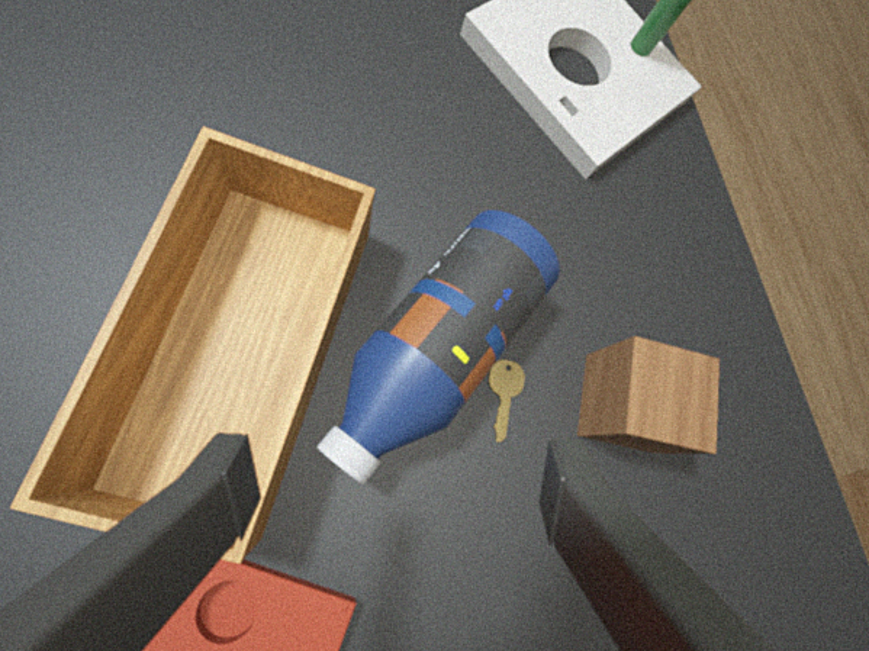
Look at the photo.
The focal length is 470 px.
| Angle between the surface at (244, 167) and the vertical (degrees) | 0° |
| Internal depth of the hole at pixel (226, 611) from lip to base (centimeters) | 1 centimeter |
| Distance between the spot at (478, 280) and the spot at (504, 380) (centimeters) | 8 centimeters |
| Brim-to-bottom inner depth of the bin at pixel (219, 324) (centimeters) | 5 centimeters |
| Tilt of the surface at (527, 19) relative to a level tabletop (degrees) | 0° |
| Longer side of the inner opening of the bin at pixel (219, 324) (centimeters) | 18 centimeters |
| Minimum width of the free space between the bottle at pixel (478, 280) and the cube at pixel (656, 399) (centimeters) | 5 centimeters |
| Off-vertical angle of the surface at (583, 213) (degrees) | 90° |
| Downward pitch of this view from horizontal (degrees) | 71° |
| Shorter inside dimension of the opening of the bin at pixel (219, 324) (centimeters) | 8 centimeters |
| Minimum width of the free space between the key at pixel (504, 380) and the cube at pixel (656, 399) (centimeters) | 4 centimeters |
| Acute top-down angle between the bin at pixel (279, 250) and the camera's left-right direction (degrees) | 74° |
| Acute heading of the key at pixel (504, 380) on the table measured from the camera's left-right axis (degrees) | 80° |
